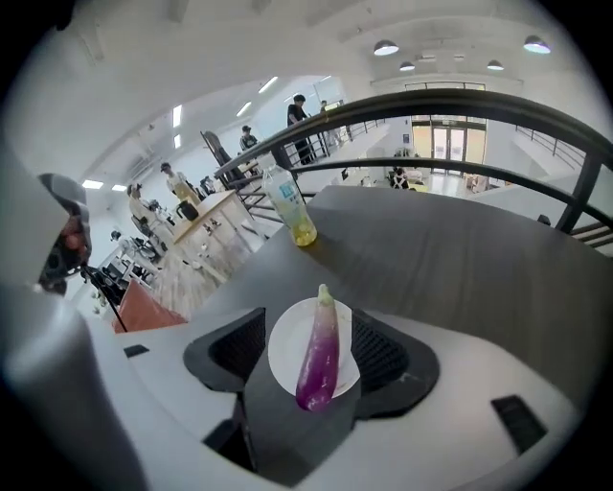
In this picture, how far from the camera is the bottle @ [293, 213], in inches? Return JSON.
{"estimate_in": 11.7}
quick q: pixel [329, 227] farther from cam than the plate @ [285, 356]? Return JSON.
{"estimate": true}
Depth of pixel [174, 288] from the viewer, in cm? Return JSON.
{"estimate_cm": 212.3}
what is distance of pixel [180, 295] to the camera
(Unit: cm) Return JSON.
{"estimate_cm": 191.7}
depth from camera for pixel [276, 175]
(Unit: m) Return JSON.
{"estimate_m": 0.255}
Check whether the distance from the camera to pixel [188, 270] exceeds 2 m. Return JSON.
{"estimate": true}
